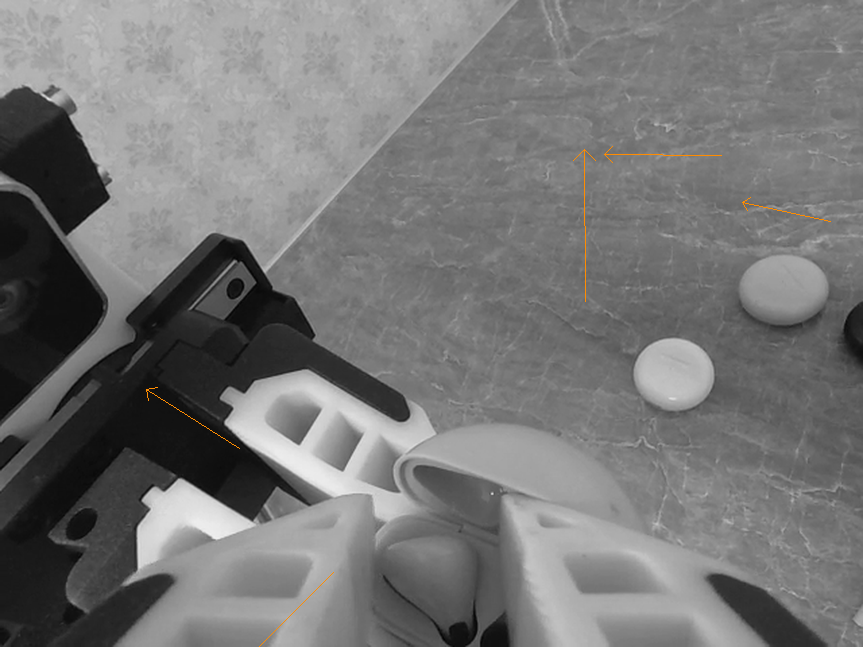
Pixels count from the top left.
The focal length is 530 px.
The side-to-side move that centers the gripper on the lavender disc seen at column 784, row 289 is 9 in right.
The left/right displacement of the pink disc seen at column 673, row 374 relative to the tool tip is 6 in right.
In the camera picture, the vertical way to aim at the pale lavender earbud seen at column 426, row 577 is down.
